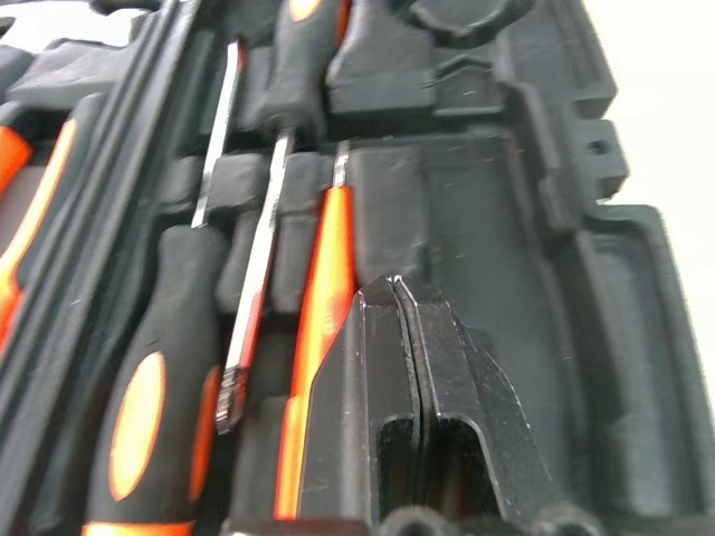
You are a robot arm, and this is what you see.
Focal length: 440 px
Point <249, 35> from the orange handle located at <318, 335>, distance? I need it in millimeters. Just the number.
139

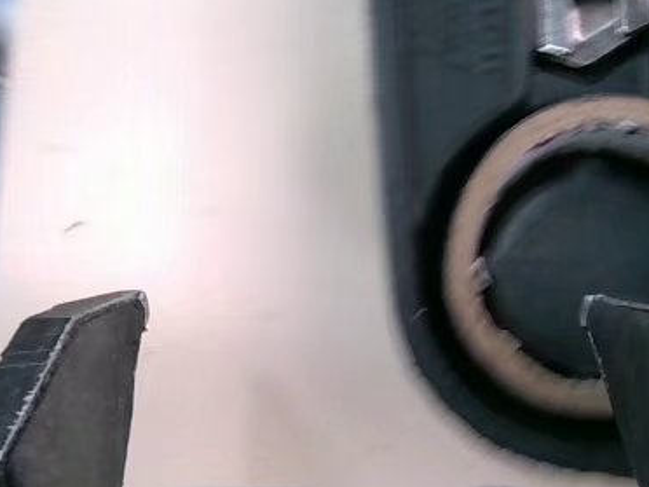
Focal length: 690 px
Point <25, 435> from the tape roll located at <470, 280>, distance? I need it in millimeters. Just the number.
71

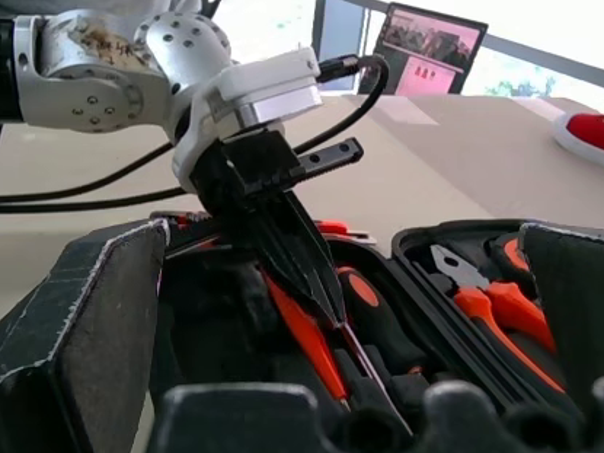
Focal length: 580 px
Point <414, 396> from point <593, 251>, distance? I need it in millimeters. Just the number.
182

